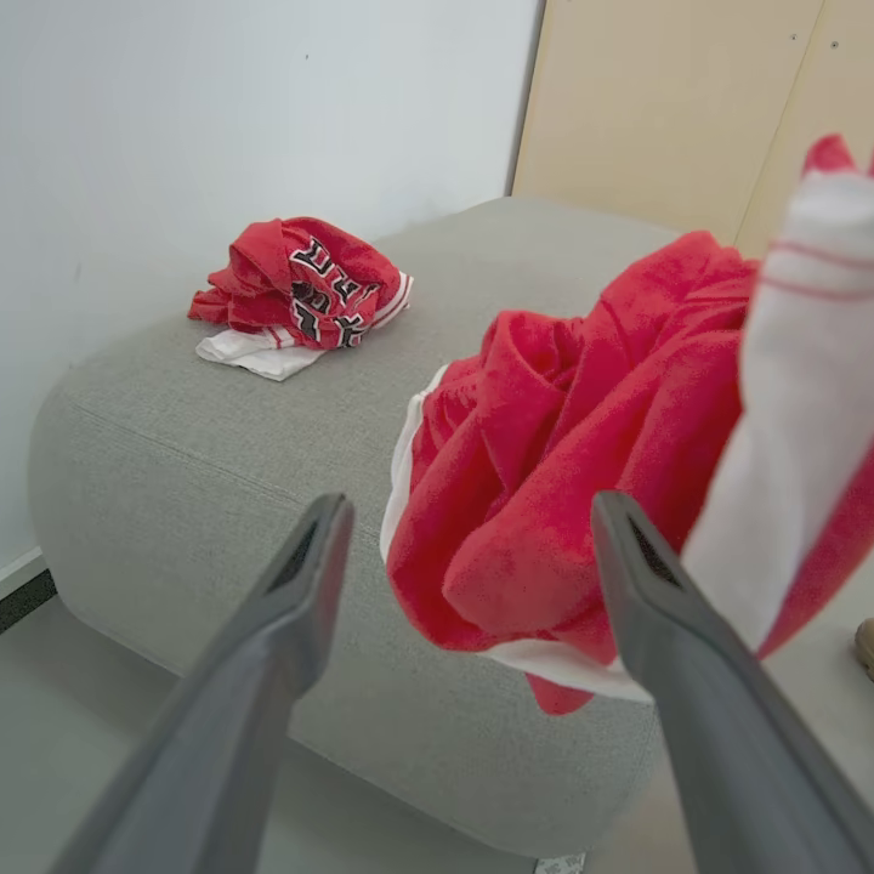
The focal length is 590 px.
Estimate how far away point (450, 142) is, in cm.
121.8
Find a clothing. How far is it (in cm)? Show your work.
Position in the image: (308, 289)
Edges: (250, 369), (349, 234)
Size in pixels = √((349 - 250)² + (369 - 234)²) = 167 px
Real size ≈ 13.5 cm
Distance = focal length × real size / size in pixels = 590 × 13.5 / 167 = 47.7 cm
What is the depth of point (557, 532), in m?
0.140
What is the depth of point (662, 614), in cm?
7.9
